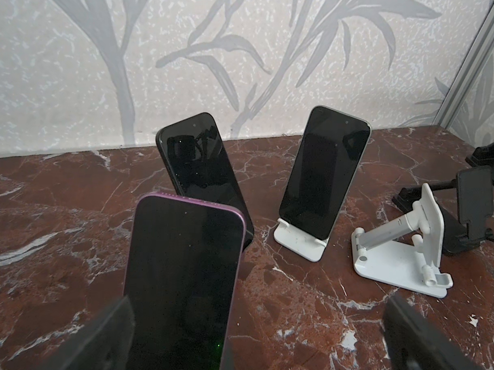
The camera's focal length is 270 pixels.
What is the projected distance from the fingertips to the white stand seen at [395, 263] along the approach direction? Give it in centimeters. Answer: Approx. 18.9 centimeters
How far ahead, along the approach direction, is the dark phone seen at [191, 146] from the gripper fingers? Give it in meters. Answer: Approx. 0.180 meters
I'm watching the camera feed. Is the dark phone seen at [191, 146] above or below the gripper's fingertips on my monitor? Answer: Above
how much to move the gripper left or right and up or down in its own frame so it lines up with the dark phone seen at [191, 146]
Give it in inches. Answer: Left by 2.6 inches and down by 0.9 inches
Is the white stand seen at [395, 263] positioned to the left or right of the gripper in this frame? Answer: Right
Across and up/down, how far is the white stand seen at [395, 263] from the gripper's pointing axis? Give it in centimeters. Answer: Right by 17.6 centimeters and down by 18.2 centimeters
